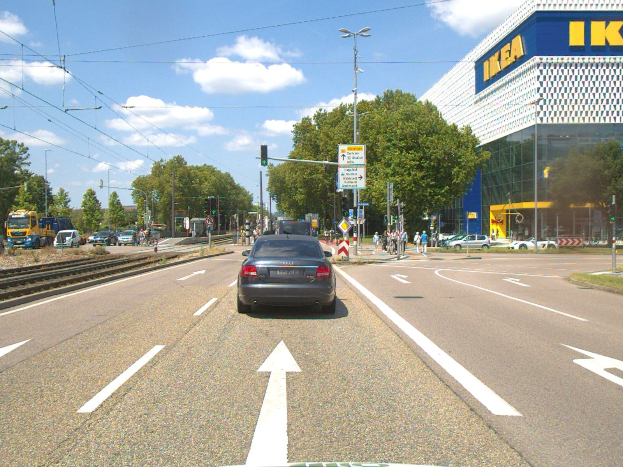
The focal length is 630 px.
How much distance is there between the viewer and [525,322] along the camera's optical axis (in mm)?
10915

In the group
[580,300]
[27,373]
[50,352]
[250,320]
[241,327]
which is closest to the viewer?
[27,373]

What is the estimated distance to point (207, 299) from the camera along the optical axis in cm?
1364

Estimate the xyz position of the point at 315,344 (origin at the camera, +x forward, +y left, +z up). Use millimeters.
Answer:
(8470, -52, -1432)

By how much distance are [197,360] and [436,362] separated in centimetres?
283

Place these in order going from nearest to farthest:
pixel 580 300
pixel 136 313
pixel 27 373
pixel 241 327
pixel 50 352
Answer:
pixel 27 373, pixel 50 352, pixel 241 327, pixel 136 313, pixel 580 300

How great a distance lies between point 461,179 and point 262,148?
44750 millimetres

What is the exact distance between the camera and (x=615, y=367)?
7.19m

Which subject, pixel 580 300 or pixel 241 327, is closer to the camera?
pixel 241 327

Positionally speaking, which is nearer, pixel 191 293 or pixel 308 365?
pixel 308 365

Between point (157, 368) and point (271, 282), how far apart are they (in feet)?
12.9

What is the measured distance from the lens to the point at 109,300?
13.6 metres

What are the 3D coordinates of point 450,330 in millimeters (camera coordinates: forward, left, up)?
(9880, -2172, -1453)

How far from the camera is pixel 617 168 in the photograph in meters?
66.0

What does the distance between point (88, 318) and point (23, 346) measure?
2.51 metres

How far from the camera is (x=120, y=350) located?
793 centimetres

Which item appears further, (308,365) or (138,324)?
(138,324)

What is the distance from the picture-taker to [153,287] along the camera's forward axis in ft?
54.4

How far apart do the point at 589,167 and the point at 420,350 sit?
6403 cm

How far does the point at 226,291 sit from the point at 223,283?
2.52 meters

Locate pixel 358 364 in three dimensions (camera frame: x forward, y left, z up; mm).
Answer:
(7314, -546, -1448)

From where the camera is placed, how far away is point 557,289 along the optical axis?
17975mm

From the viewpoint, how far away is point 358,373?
6834 millimetres
